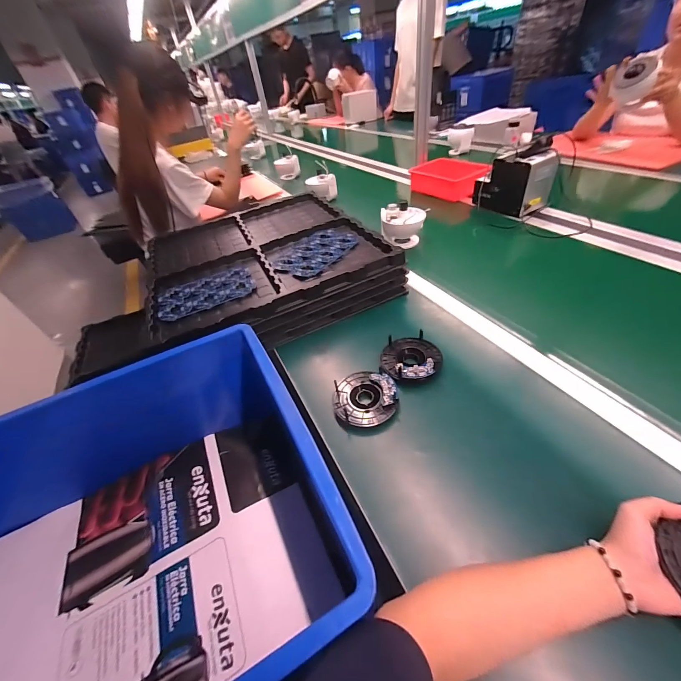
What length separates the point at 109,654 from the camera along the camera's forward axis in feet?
1.229

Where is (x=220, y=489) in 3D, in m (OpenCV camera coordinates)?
(-0.202, 0.250, 0.505)

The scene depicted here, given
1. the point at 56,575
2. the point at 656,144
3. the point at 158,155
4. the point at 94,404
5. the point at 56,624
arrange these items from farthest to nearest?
the point at 656,144 → the point at 158,155 → the point at 94,404 → the point at 56,575 → the point at 56,624

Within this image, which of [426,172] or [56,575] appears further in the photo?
[426,172]

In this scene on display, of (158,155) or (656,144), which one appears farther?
(656,144)

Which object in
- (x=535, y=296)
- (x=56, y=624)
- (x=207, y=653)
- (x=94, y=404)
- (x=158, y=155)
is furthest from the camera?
(x=158, y=155)

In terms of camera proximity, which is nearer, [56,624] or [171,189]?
[56,624]

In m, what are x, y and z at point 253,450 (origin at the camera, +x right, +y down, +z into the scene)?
(-0.164, 0.206, 0.565)

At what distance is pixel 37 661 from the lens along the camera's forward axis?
1.253ft

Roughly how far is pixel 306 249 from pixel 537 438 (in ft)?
2.008

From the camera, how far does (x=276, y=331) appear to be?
1.977 feet

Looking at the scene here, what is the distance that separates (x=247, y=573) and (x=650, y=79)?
1713 millimetres

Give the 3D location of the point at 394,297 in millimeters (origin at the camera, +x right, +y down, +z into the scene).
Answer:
(121, -97, 681)

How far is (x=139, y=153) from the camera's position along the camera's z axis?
108.6cm

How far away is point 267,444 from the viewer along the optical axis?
57.4 cm

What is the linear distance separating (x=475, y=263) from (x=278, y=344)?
2.482ft

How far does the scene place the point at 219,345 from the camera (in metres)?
0.654

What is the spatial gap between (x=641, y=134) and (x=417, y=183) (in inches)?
38.77

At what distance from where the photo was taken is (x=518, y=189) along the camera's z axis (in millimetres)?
848

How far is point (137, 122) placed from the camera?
3.421ft

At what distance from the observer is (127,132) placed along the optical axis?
1.059 metres

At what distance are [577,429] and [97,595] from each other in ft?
2.316

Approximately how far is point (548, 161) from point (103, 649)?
1284mm
